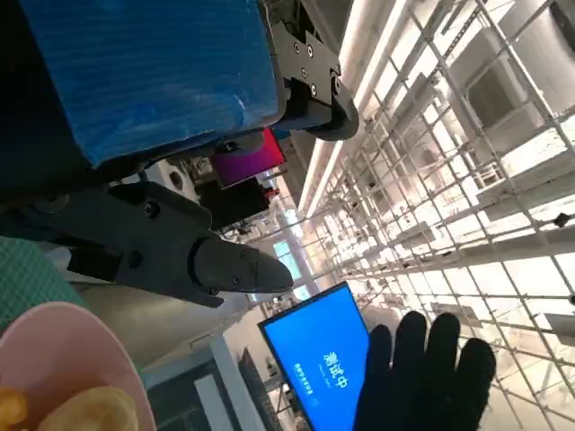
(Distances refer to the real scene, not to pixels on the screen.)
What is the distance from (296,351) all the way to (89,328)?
907 mm

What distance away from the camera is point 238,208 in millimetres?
1783

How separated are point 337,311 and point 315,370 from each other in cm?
19.7

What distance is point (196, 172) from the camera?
1.812 m

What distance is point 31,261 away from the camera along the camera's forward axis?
1.320ft

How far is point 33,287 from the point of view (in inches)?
15.19

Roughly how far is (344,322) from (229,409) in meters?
0.431

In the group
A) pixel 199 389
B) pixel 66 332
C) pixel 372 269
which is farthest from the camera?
pixel 372 269

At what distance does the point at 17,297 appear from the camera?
354mm

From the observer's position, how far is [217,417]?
966 millimetres

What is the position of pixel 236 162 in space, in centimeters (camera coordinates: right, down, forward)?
(-22.5, -24.9, 160.5)

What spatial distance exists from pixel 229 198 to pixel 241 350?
2.801ft

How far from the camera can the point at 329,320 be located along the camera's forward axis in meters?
1.135

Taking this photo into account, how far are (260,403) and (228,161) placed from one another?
99.9cm

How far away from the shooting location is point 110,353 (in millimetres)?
308

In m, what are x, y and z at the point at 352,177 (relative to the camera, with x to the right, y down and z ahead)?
(0.998, -0.609, 5.315)

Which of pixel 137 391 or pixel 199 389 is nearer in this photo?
pixel 137 391

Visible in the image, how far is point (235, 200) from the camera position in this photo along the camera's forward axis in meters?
1.784

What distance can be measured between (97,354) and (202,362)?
30.01 inches

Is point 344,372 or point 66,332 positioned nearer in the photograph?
point 66,332

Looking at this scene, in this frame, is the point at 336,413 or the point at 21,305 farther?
the point at 336,413

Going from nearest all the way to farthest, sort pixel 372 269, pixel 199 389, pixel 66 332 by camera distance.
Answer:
pixel 66 332, pixel 199 389, pixel 372 269

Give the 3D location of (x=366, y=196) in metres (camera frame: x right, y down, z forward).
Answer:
(1.198, -0.324, 5.299)
